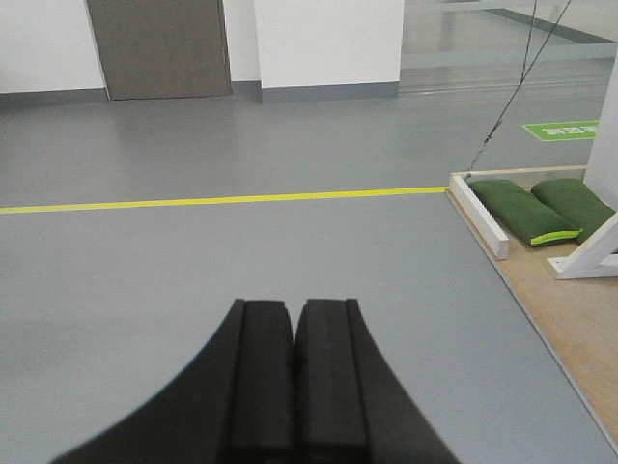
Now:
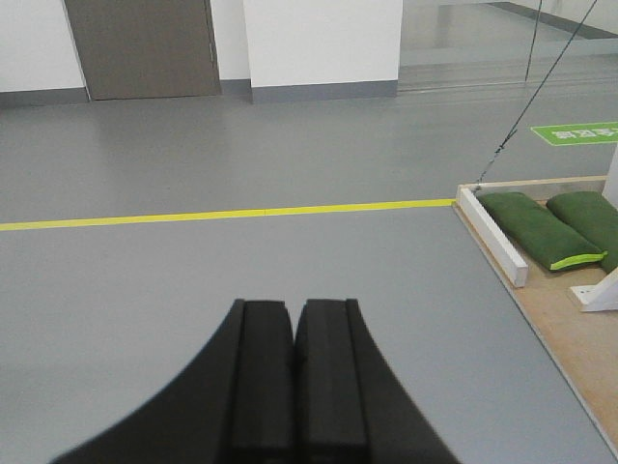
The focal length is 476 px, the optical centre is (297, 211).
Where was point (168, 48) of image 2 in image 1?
[183, 52]
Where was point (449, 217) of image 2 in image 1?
[442, 201]
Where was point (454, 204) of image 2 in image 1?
[447, 190]
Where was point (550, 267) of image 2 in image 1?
[530, 242]
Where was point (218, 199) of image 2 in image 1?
[231, 187]
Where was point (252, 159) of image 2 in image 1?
[262, 153]
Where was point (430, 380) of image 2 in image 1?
[418, 332]
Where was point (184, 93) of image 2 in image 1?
[198, 94]
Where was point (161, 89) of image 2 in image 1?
[176, 90]
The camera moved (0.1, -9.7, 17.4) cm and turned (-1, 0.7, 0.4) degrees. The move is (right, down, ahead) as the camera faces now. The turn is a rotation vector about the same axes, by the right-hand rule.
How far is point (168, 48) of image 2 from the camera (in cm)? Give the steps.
Same point in image 1: (183, 52)
Lens distortion: small
With the camera's turn undone = (183, 52) rotated by (1, -0.7, -0.4) degrees = (175, 43)
Disparity in x = 175 - 168 = 7 px, too small to triangulate
Depth ≈ 318.7 cm
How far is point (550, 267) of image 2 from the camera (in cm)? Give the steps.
Same point in image 1: (530, 242)
Lens distortion: small
With the camera's turn undone = (530, 242) rotated by (1, -0.7, -0.4) degrees = (523, 232)
Disparity in y = 232 - 267 = -35 px
Pixels from centre = 232 - 211 = 21 px
Depth = (focal length * move down - pixels from centre * move ahead) / disparity = (476 * (-9.7) - 21 * 17.4) / (-35) = (-4617.2 - 365.4) / (-35) = -4982.6 / (-35) = 142.4 cm
